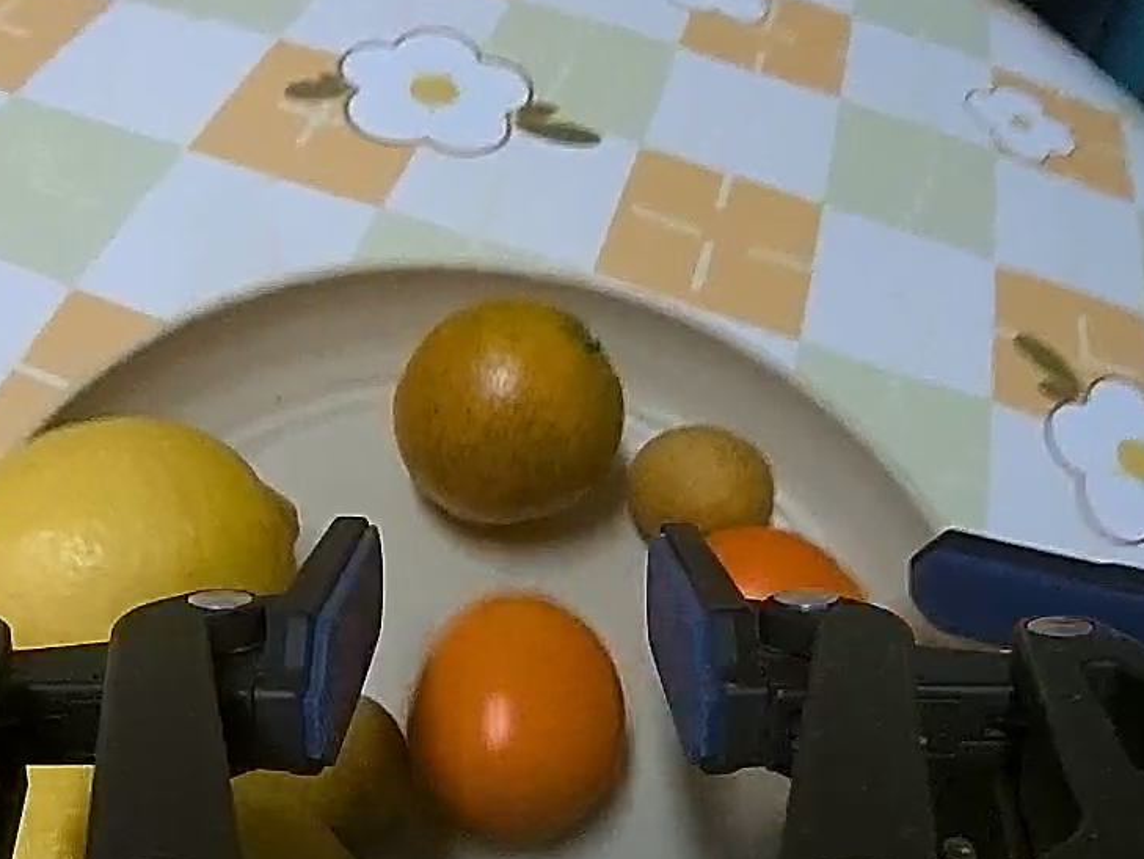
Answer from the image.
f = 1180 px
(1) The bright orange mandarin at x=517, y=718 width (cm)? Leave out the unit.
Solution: 3.5
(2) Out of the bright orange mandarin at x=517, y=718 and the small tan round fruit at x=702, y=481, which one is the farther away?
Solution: small tan round fruit
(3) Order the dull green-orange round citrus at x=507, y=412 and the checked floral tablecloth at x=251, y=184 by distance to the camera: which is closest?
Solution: dull green-orange round citrus
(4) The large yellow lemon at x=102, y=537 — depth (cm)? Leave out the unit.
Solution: 15.8
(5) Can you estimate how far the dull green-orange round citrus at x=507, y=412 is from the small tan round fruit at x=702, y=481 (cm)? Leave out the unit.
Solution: 4.1
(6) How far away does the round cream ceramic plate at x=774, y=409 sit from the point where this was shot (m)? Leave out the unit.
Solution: 0.238
